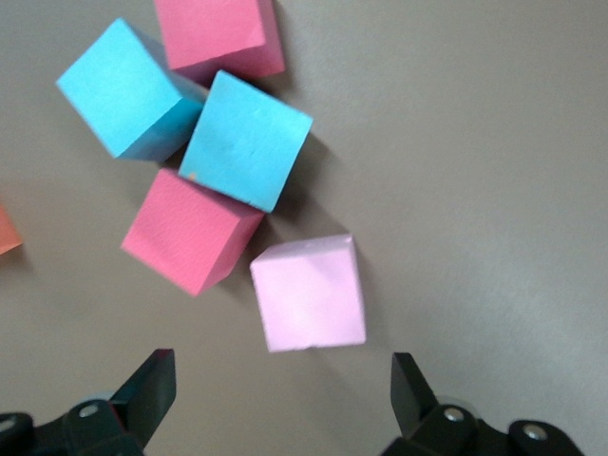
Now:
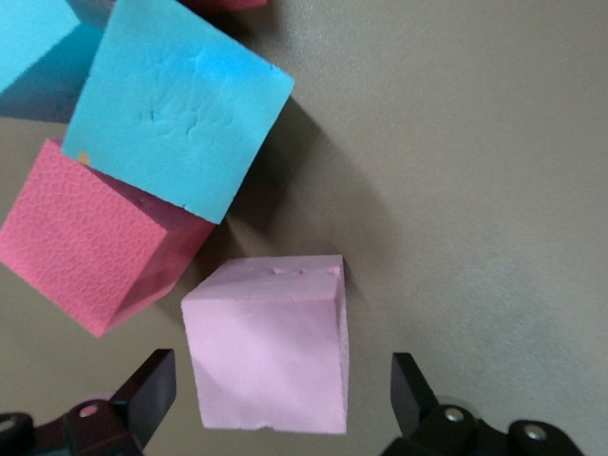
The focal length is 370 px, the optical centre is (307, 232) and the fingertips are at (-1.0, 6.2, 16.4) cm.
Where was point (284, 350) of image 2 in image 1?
[320, 288]
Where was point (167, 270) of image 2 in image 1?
[233, 252]
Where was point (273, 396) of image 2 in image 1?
[315, 321]
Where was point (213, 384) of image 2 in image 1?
[275, 317]
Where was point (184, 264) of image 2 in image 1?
[241, 251]
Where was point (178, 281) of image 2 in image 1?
[235, 265]
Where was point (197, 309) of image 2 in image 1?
[261, 267]
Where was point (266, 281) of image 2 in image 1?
[303, 249]
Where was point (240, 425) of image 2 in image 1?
[295, 344]
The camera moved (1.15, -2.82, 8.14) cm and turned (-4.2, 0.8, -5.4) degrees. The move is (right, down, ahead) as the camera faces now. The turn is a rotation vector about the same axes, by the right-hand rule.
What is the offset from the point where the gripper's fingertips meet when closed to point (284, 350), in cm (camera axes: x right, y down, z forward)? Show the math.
In image 1: (320, 288)
Lens distortion: small
Corrected for the turn = (320, 288) rotated by (4.2, -0.8, 5.4) degrees = (311, 261)
Parallax in y = 261 - 350 = -89 px
Pixels from centre = 261 - 232 = 29 px
Depth = (focal length * move down - pixels from centre * move ahead) / parallax = (370 * (-2.82) - 29 * 8.14) / (-89) = (-1043.4 - 236.06) / (-89) = -1279.46 / (-89) = 14.4 cm
Right of the camera = (x - centre x) * depth / focal length = (284 - 307) * 14.4 / 370 = -0.9 cm
Down from the camera = (y - centre y) * depth / focal length = (350 - 232) * 14.4 / 370 = 4.6 cm
From the fingertips = (right, down, depth) - fingertips = (-0.9, 4.6, 14.4) - (-1.0, 6.2, 16.4) = (0.1, -1.6, -2.0) cm
Between the fingers? maybe
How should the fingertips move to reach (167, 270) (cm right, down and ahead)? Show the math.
In image 1: (233, 252)
Lens distortion: small
Corrected for the turn = (233, 252) rotated by (4.2, -0.8, 5.4) degrees = (227, 218)
Parallax in x = 227 - 167 = 60 px
Pixels from centre = 227 - 307 = -80 px
Depth = (focal length * move right - pixels from centre * move ahead) / parallax = (370 * 1.15 - (-80) * 8.14) / 60 = (425.5 - (-651.2)) / 60 = 1076.7 / 60 = 17.9 cm
Right of the camera = (x - centre x) * depth / focal length = (167 - 307) * 17.9 / 370 = -6.8 cm
Down from the camera = (y - centre y) * depth / focal length = (270 - 232) * 17.9 / 370 = 1.8 cm
From the fingertips = (right, down, depth) - fingertips = (-6.8, 1.8, 17.9) - (-1.0, 6.2, 16.4) = (-5.8, -4.4, 1.5) cm
Between the fingers? no
